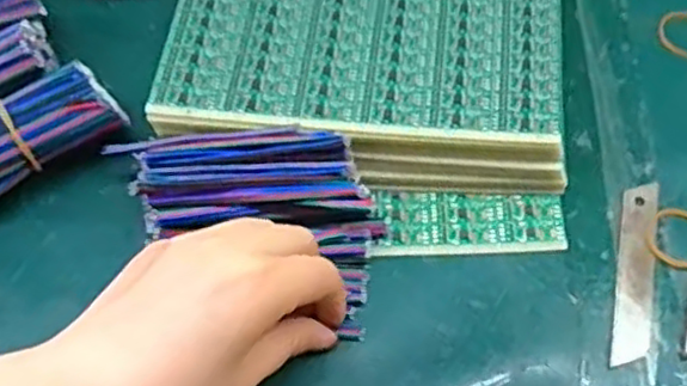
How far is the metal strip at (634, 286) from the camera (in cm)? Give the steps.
Opposite edges: (641, 185), (629, 363)
Actual size: about 8.5 cm
Size in the image = sqrt((641 - 629)^2 + (363 - 185)^2) = 178 px
Focal length: about 770 px
Distance from the camera = focal length * actual size / size in the image = 770 * 8.5 / 178 = 36.8 cm
